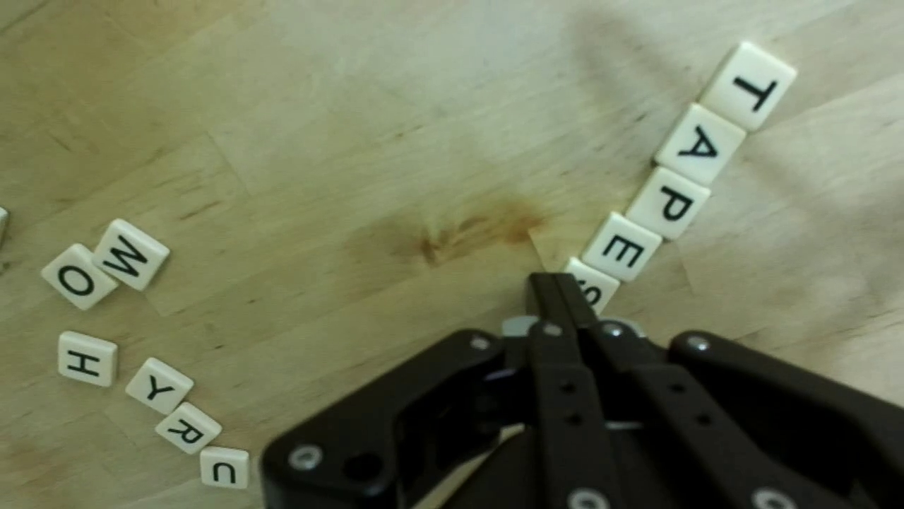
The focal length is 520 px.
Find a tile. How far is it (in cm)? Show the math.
Pixel: (751, 82)
Opposite edges: (720, 67), (775, 105)
Span in the image = sqrt((775 - 720)**2 + (105 - 67)**2) = 67 px
Actual span ~ 2.0 cm
Distance = focal length * actual span / span in the image = 520 * 2.0 / 67 = 15.5 cm
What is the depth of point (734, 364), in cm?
11.2
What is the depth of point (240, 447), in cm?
21.2
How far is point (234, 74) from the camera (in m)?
0.147
